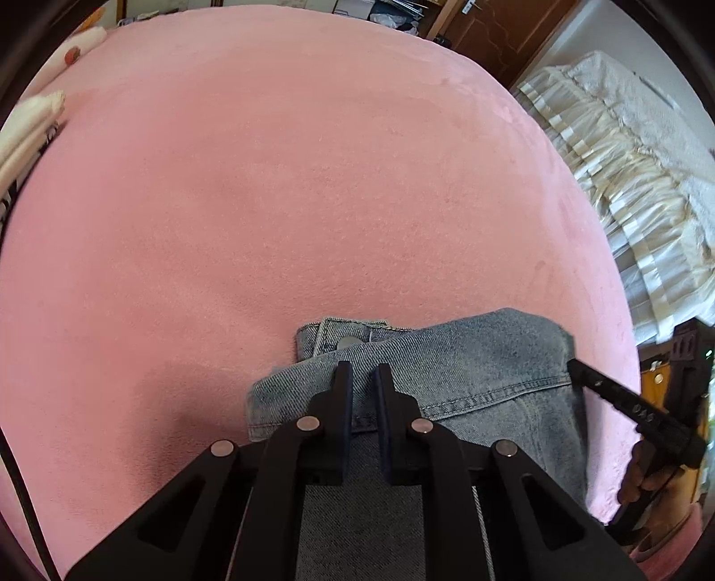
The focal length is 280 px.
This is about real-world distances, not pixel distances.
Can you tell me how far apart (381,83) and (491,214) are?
0.243 m

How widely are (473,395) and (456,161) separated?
0.259 m

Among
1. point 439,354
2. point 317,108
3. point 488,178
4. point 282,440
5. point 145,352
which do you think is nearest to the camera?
point 282,440

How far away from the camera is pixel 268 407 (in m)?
0.119

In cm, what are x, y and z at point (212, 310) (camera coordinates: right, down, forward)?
(-7.8, 0.5, 13.4)

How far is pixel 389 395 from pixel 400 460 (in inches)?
1.34

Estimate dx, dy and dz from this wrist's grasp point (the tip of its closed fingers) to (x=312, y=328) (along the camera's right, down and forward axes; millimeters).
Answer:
(-24, -21, 17)

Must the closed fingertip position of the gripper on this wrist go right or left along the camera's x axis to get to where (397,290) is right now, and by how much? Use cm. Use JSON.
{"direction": "right", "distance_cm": 2.8}

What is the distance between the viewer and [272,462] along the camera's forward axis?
0.061 metres

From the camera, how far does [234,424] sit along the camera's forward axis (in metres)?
0.117

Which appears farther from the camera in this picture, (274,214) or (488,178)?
(488,178)

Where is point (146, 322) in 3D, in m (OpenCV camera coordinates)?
(-0.114, 0.011, 0.117)

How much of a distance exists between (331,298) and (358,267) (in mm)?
29

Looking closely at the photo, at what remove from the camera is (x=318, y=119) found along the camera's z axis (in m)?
0.219

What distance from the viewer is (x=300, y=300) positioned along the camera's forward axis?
0.156 meters

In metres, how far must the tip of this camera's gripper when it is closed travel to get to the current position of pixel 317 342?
0.027

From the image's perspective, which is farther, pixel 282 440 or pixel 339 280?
pixel 339 280

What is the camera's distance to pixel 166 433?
10.2 cm

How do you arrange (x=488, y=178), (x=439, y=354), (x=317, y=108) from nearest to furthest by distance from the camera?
1. (x=439, y=354)
2. (x=317, y=108)
3. (x=488, y=178)

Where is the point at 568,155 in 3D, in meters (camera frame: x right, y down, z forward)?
(1.061, -0.730, 0.901)

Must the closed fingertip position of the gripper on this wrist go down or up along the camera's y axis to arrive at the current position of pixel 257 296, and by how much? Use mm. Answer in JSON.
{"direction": "up", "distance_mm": 38}

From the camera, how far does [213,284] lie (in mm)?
139

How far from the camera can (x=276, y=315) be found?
0.147 m

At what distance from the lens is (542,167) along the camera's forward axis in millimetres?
396

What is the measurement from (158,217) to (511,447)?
0.214 meters

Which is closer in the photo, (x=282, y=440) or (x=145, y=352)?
(x=282, y=440)

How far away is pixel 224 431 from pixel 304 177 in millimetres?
178
